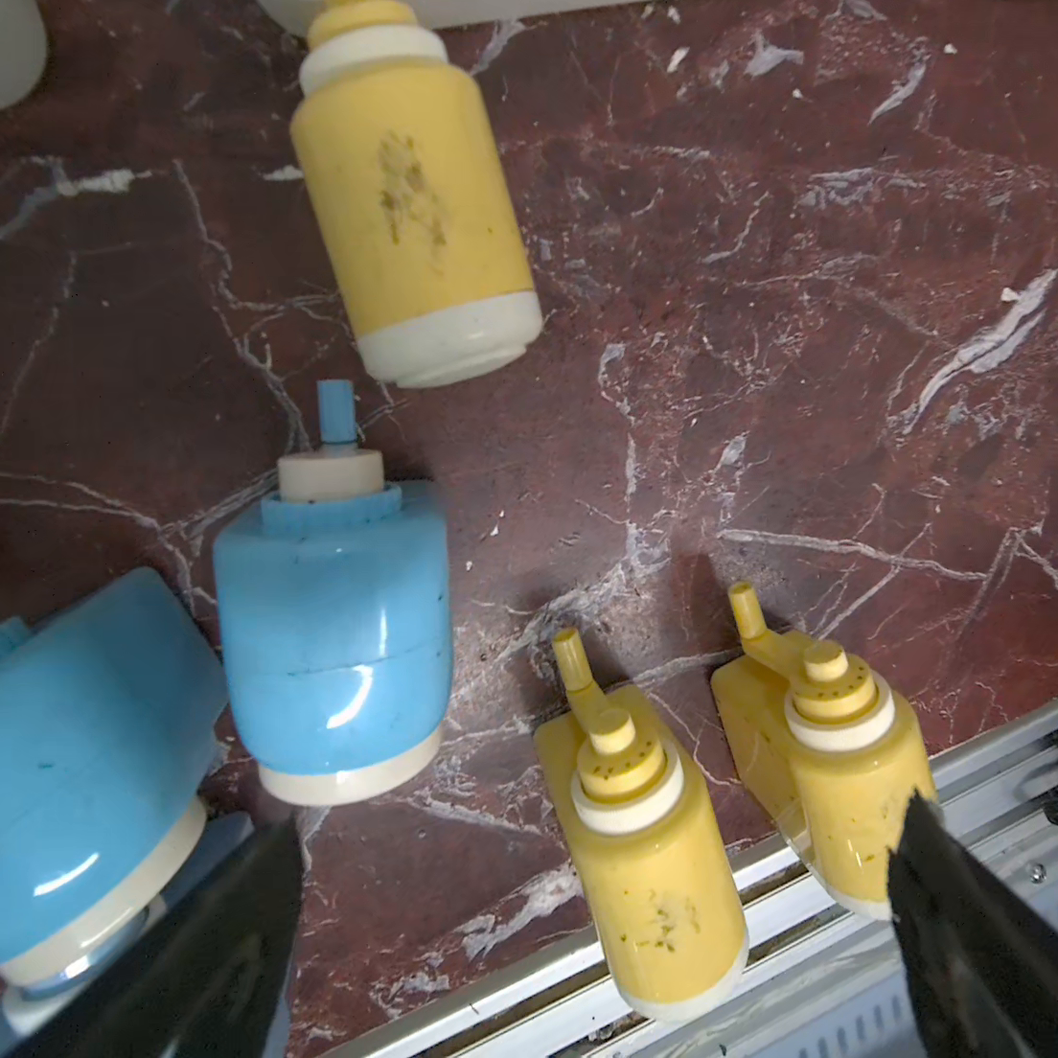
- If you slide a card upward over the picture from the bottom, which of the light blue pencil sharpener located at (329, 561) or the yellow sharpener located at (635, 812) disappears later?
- the light blue pencil sharpener
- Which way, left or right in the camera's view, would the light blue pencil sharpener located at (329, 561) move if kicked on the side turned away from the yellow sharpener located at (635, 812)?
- right
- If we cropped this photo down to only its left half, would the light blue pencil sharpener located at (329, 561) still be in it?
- yes
